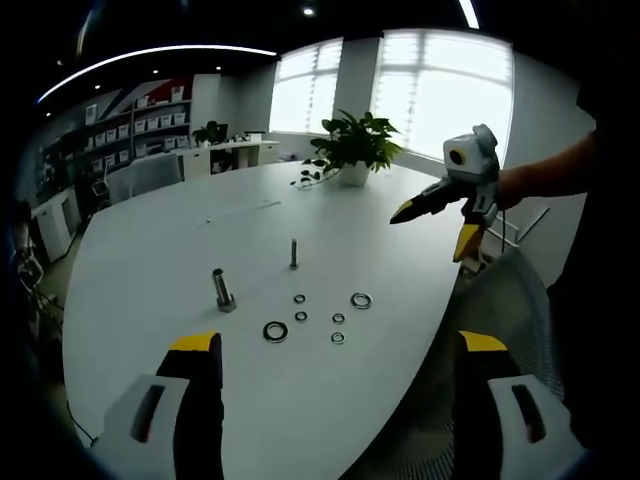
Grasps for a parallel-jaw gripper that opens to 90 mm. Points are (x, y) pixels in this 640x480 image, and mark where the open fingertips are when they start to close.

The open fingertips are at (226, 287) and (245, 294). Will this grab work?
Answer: No

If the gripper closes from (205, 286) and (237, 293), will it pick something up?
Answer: Yes

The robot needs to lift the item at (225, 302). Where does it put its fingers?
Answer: [[204, 294], [238, 283]]

